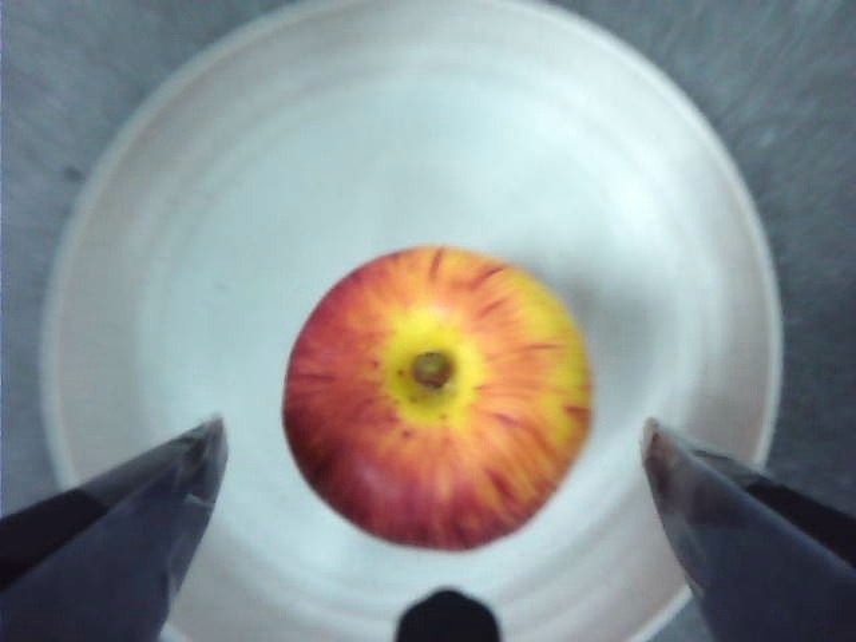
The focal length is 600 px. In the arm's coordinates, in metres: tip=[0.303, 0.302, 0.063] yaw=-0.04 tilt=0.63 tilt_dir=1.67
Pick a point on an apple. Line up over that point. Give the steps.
Apple: at (435, 393)
Going straight down, the gripper lands at: (438, 435)
Offset right in the image ≈ 0.001 m
Offset up in the image ≈ 0.007 m
Image right, in the arm's axes = (cos(yaw), sin(yaw)) = (cos(-0.04), sin(-0.04)) = (0.999, -0.040)
Image up, in the arm's axes = (-sin(yaw), cos(yaw)) = (0.040, 0.999)
Move = offset right × image right + offset up × image up = 0.001 × (0.999, -0.040) + 0.007 × (0.040, 0.999) = (0.001, 0.007) m
Goal = tip + move = (0.303, 0.302) + (0.001, 0.007) = (0.304, 0.309) m
Distance to move = √(0.001² + 0.007²) = 0.007 m
Lined up before moving (within 0.02 m)? 0.007 < 0.02, so yes
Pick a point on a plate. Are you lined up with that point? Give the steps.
Plate: at (403, 134)
Going straight down, the gripper lands at: (438, 435)
Offset right in the image ≈ -0.017 m
Offset up in the image ≈ 0.101 m
Image right, in the arm's axes = (cos(yaw), sin(yaw)) = (cos(-0.04), sin(-0.04)) = (0.999, -0.040)
Image up, in the arm's axes = (-sin(yaw), cos(yaw)) = (0.040, 0.999)
Move = offset right × image right + offset up × image up = -0.017 × (0.999, -0.040) + 0.101 × (0.040, 0.999) = (-0.013, 0.102) m
Goal = tip + move = (0.303, 0.302) + (-0.013, 0.102) = (0.290, 0.404) m
Distance to move = √((-0.013)² + 0.102²) = 0.103 m
Lined up (within 0.02 m)? 0.103 ≥ 0.02, so no
